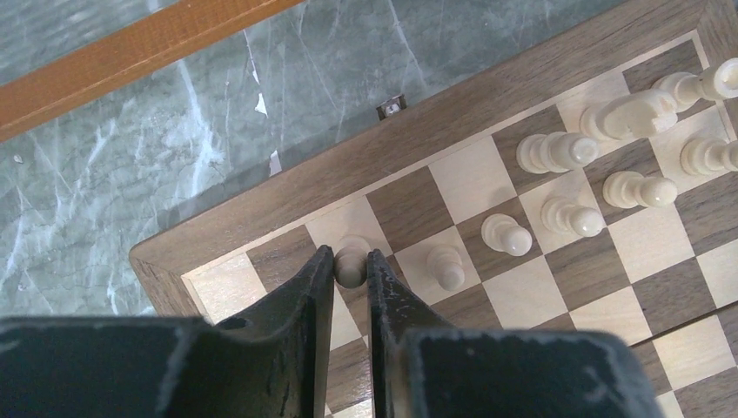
Left or right: where is the pawn located at (631, 191) relative to the jaws? Right, judging by the image.
Would you say the board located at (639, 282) is left or right of the gripper? Right for the board.
How far ahead of the fingertips is the pawn located at (631, 191), measured along the gripper's pointing direction? About 0.9in along the axis.
